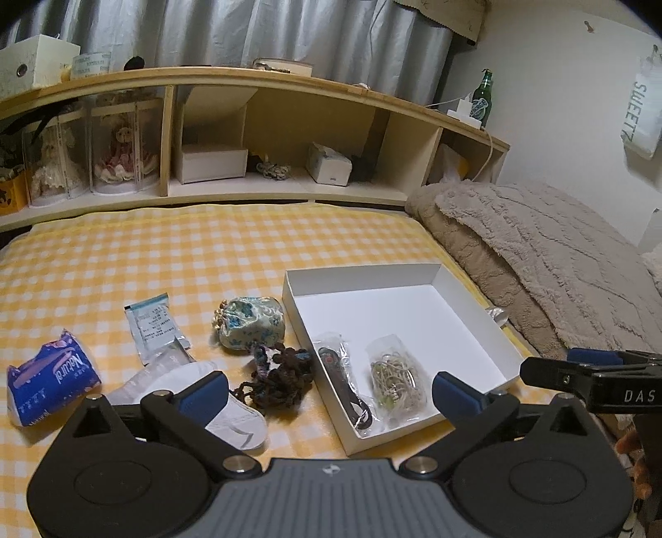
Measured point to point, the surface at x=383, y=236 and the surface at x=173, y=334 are 51.5 cm apart.
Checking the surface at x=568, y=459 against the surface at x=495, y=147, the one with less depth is the surface at x=568, y=459.
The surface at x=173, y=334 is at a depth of 36.6 cm.
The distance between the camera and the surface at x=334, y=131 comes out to 88.4 cm.
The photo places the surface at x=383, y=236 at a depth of 70.9 cm.
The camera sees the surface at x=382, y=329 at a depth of 47.6 cm.
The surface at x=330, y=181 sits 81.3 cm from the camera.
